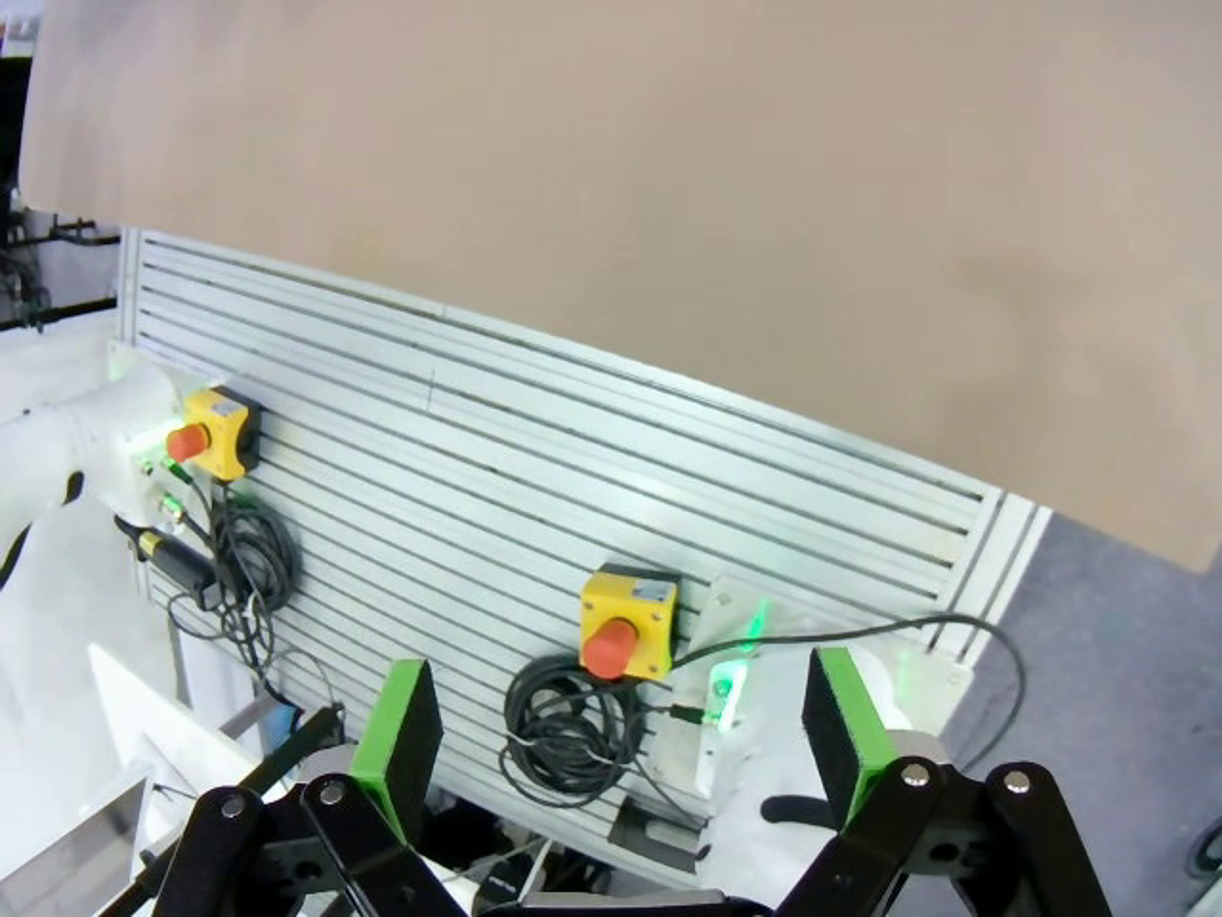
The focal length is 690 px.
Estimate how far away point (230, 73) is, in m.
0.426
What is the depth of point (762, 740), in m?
0.470
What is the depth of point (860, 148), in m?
0.320
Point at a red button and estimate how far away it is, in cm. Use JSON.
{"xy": [608, 650], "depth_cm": 52.0}
